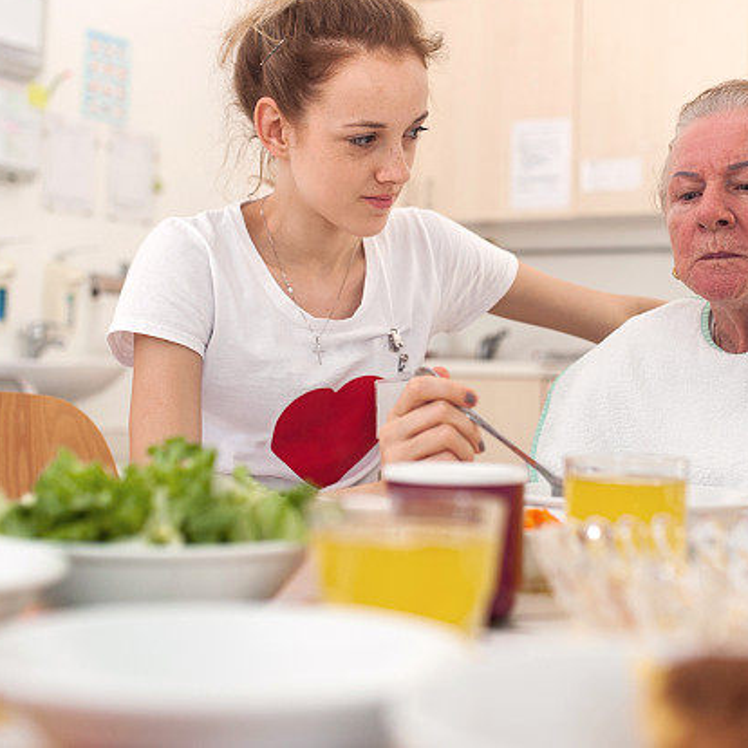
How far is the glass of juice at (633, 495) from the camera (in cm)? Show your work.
Edges: (562, 484), (688, 490)
Physical span ≈ 9.8 cm
Span in the image = √((688 − 562)² + (490 − 484)²) = 126 px
Focal length ≈ 1190 px
Distance = focal length × physical span ÷ span in the image = 1190 × 9.8 ÷ 126 = 92.6 cm
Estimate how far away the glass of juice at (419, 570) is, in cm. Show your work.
Edges: (311, 560), (501, 560)
Physical span ≈ 10.2 cm
Span in the image = 501 − 311 = 190 px
Distance = focal length × physical span ÷ span in the image = 1190 × 10.2 ÷ 190 = 63.9 cm
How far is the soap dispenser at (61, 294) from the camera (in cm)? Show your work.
Edges: (67, 248), (61, 341)
Physical span ≈ 32.1 cm
Span in the image = √((67 − 61)² + (341 − 248)²) = 93 px
Distance = focal length × physical span ÷ span in the image = 1190 × 32.1 ÷ 93 = 410.7 cm
